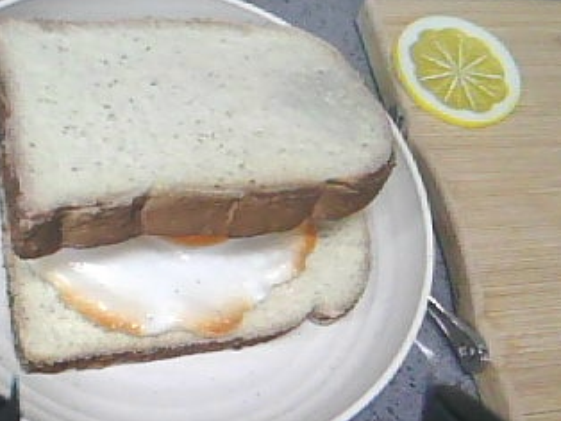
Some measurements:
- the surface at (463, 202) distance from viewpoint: 36.1 centimetres
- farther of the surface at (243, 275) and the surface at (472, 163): the surface at (472, 163)
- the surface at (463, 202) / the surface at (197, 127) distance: 12.4 centimetres
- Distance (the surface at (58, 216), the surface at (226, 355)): 8.1 centimetres
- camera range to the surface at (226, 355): 30.5 centimetres
